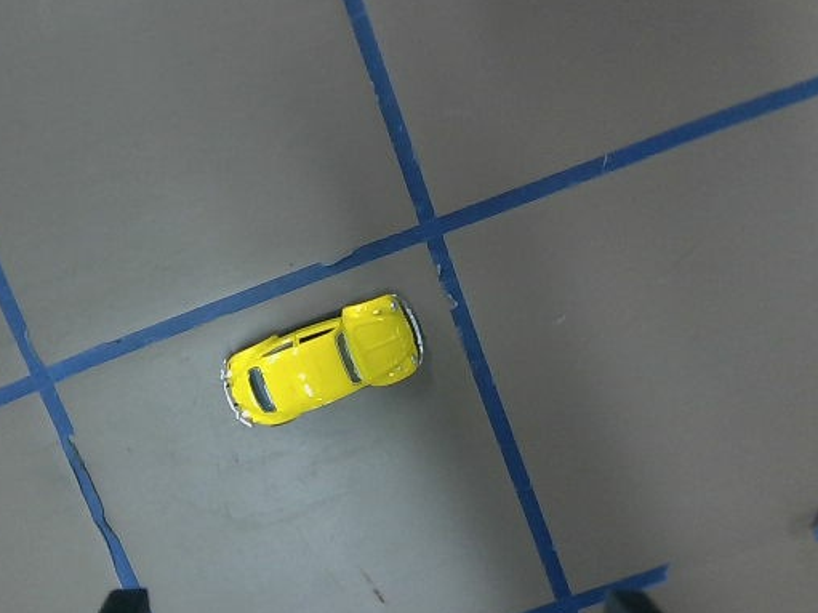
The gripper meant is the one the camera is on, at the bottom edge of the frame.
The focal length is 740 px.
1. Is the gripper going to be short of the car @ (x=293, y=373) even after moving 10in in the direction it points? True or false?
False.
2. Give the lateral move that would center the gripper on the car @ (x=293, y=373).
Left: 2.2cm.
